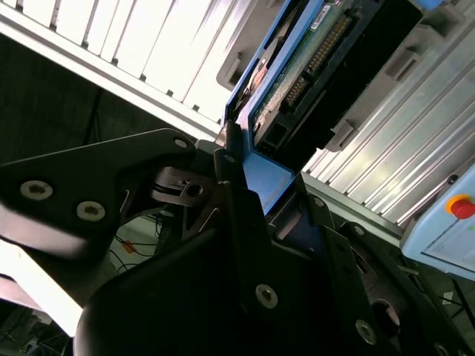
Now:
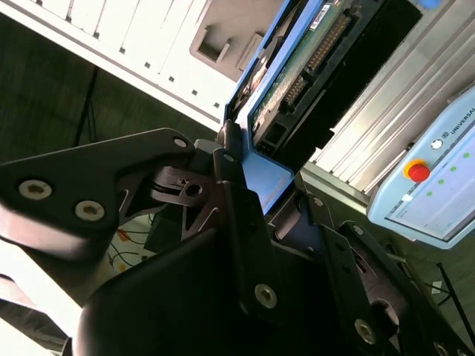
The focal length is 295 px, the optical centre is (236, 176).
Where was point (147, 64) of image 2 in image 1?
[169, 92]
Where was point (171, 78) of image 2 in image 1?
[196, 107]
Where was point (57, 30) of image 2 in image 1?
[70, 55]
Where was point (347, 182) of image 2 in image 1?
[380, 214]
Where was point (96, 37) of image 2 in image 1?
[115, 64]
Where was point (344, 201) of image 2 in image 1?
[372, 231]
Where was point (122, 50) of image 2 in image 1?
[142, 77]
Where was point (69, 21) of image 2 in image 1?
[85, 47]
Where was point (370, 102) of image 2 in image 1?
[411, 133]
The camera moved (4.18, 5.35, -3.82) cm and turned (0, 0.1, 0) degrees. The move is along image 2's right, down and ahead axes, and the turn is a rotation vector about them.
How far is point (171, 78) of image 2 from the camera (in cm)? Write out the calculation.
Same point in image 1: (196, 107)
Lens distortion: small
Without the rotation = (196, 107) rotated by (0, -0.1, 0) degrees = (195, 107)
Disparity in y = 107 - 78 = 29 px
Pixels from centre = 107 - 176 = -69 px
Depth = (focal length * move down - pixels from centre * move ahead) / disparity = (295 * 5.35 - (-69) * (-3.82)) / 29 = (1578.25 - 263.58) / 29 = 1314.67 / 29 = 45.3 cm
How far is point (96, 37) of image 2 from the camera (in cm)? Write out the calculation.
Same point in image 1: (115, 64)
Lens distortion: small
Without the rotation = (115, 64) rotated by (0, -0.1, 0) degrees = (114, 64)
Disparity in y = 64 - 37 = 27 px
Pixels from centre = 64 - 176 = -112 px
Depth = (focal length * move down - pixels from centre * move ahead) / disparity = (295 * 5.35 - (-112) * (-3.82)) / 27 = (1578.25 - 427.84) / 27 = 1150.41 / 27 = 42.6 cm
